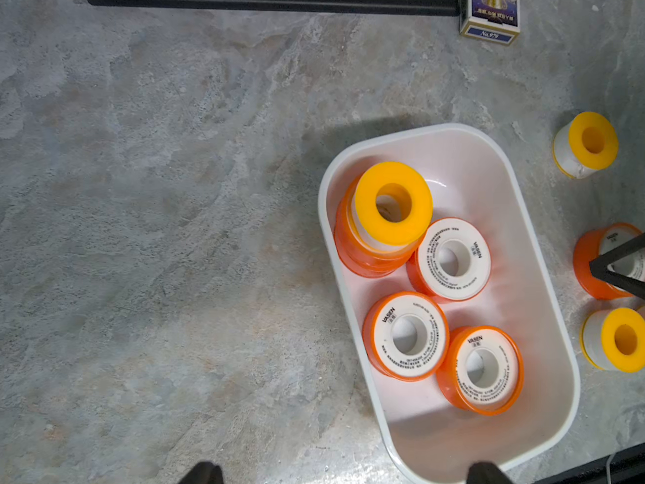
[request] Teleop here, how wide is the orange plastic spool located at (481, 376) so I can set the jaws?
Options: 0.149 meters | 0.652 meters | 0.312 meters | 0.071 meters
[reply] 0.071 meters
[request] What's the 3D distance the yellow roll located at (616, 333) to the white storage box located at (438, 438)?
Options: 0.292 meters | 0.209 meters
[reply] 0.209 meters
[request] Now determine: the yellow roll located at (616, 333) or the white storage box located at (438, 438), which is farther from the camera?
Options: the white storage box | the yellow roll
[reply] the yellow roll
